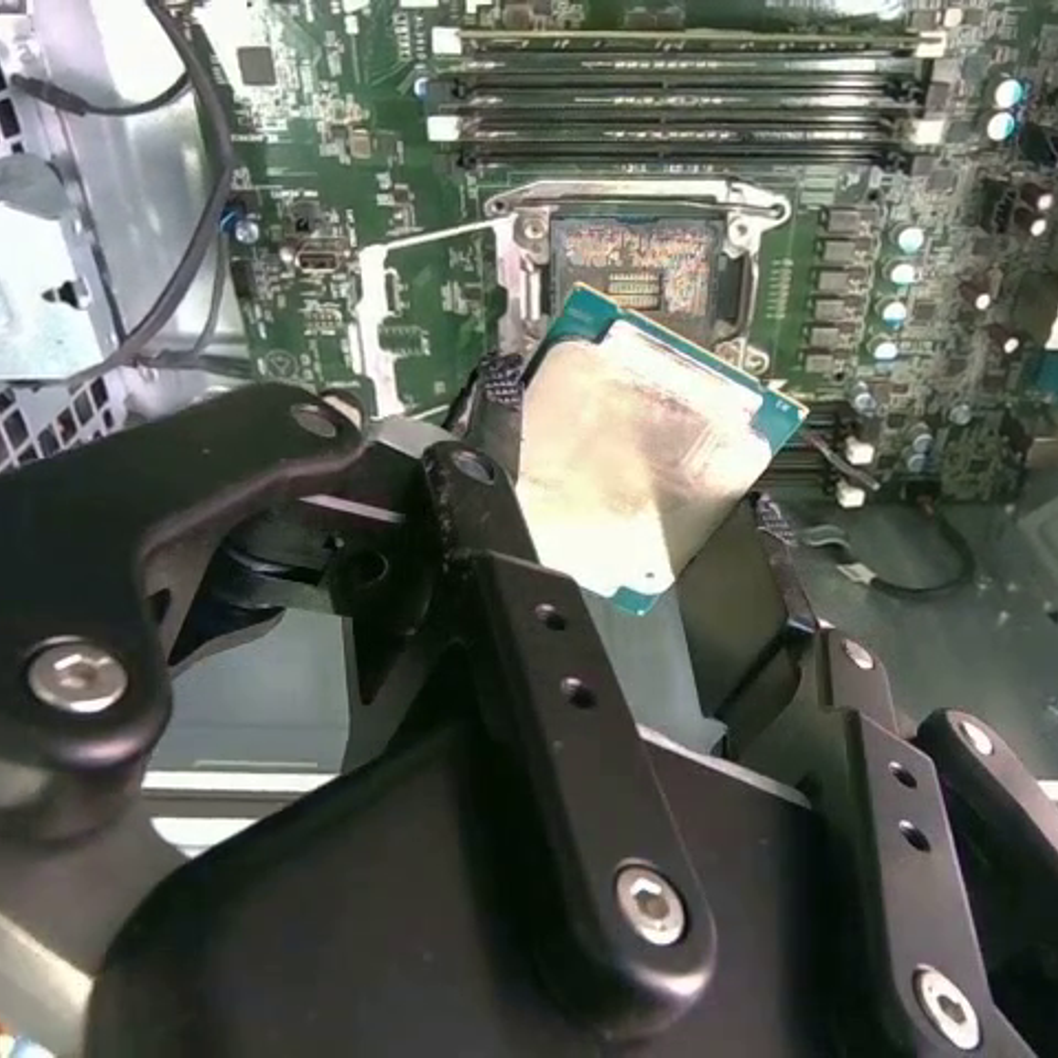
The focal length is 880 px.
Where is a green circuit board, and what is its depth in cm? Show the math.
Location: (845, 314)
Edge pixels: (234, 249), (1048, 249)
Size in the image = 1048 - 234 = 814 px
Actual size ≈ 28.2 cm
Depth = focal length * actual size / size in the image = 880 * 28.2 / 814 = 30.5 cm
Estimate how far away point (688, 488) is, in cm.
14.9
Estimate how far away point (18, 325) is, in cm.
23.6
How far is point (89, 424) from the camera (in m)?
0.333
